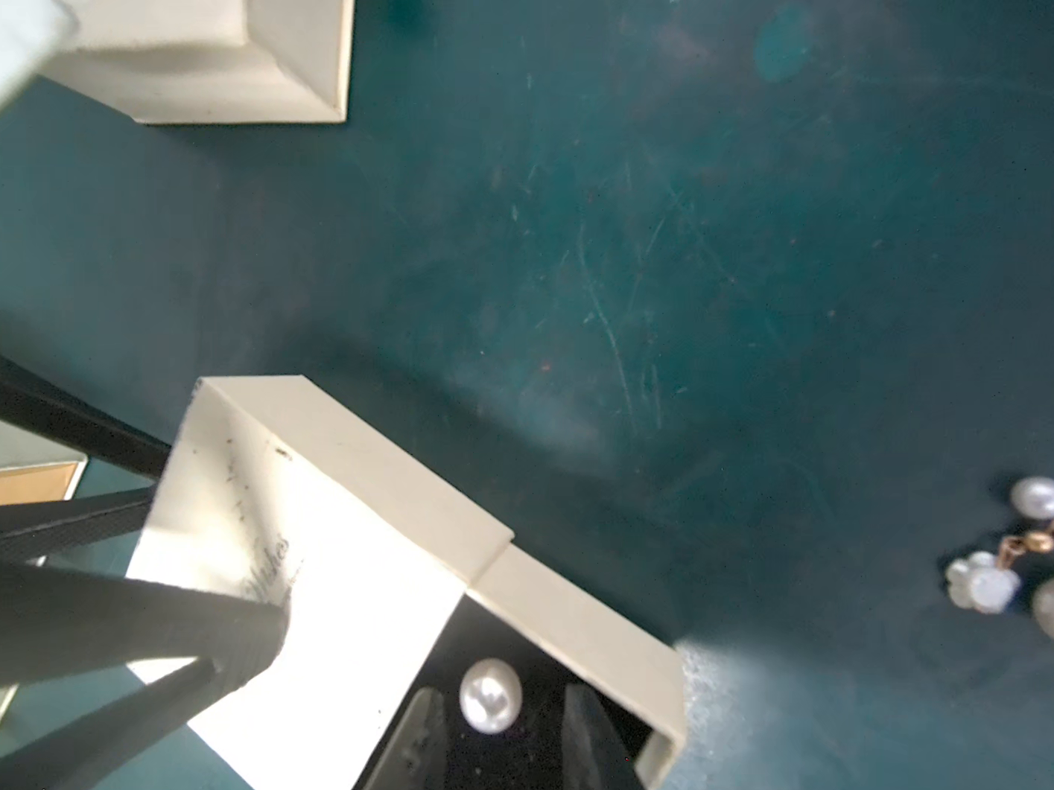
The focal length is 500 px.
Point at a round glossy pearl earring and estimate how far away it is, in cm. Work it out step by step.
Location: (491, 693)
Opposite edges: (490, 658), (490, 733)
Span in the image = 733 - 658 = 75 px
True span: about 1.5 cm
Depth = focal length * true span / span in the image = 500 * 1.5 / 75 = 10.0 cm
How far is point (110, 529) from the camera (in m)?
0.150
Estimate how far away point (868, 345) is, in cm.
10.9
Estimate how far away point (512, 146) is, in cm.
12.7
